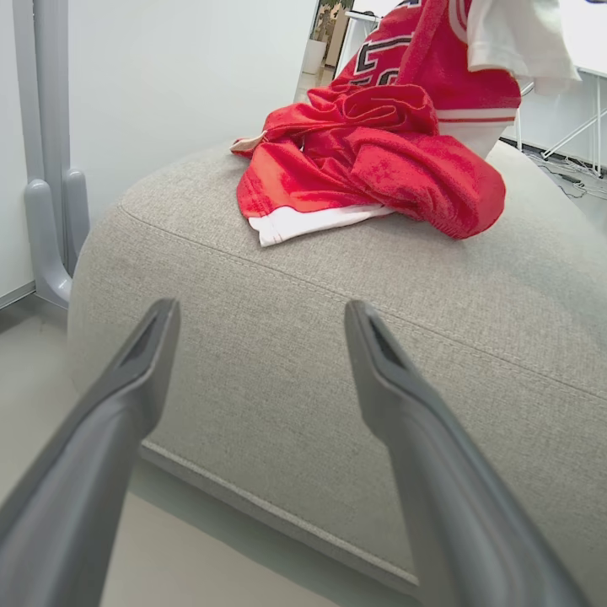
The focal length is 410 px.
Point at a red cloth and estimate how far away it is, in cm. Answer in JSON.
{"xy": [356, 161], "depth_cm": 33.3}
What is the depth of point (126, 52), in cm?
63.2
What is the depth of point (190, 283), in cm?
31.8
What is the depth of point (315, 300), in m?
0.30
